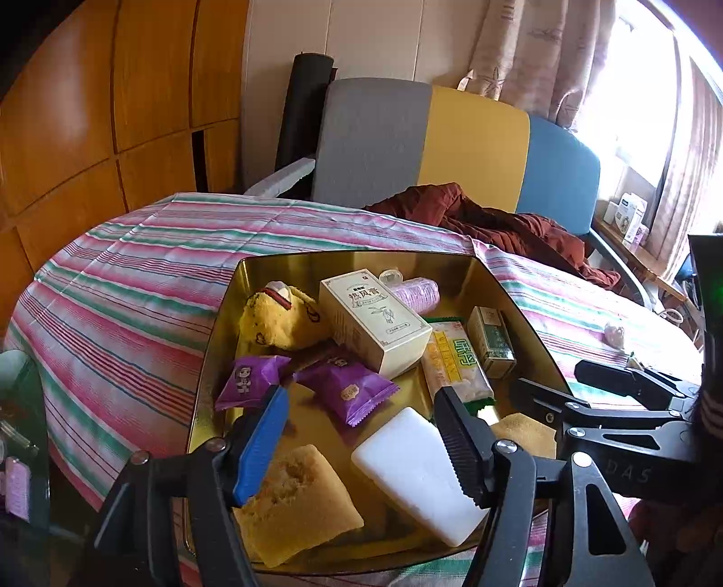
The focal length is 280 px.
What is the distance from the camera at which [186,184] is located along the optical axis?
0.848 meters

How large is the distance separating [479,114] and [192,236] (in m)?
0.956

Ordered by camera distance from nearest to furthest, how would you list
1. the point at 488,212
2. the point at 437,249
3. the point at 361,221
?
the point at 437,249
the point at 361,221
the point at 488,212

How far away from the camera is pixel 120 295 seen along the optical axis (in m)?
0.289

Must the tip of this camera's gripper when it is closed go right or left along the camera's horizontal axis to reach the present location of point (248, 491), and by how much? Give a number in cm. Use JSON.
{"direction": "left", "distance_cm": 3.1}

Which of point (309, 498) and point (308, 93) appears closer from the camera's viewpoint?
point (309, 498)

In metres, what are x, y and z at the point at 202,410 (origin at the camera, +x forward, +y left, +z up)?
(0.156, 0.104, -0.062)

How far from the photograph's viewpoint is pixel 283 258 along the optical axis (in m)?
0.283

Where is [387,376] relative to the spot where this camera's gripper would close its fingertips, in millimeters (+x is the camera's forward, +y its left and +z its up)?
(94, -22, -15)

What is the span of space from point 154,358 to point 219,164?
112.7cm

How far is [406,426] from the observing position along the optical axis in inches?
7.09

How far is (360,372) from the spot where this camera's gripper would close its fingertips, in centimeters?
7.4

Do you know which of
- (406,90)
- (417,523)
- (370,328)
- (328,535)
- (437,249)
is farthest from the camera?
(406,90)

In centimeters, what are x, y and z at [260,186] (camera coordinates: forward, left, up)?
(64.6, 26.2, 34.4)

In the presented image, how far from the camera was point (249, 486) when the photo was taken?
0.209 ft

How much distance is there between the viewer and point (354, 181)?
92.2 centimetres

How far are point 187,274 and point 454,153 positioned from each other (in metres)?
0.890

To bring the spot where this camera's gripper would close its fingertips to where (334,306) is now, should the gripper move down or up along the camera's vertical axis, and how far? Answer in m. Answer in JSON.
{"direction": "up", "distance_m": 0.043}

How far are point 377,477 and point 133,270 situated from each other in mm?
450

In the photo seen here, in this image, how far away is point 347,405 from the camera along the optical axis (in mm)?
185

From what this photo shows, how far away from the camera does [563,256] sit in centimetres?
52.4

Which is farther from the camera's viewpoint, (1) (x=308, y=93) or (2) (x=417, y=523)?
(1) (x=308, y=93)

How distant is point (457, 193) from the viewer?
578 millimetres

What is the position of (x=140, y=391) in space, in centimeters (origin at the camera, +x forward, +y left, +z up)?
(19.6, 20.9, -7.1)

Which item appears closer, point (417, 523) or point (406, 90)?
point (417, 523)

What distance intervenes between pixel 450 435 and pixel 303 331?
17.7cm

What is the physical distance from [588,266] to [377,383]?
70.8 cm
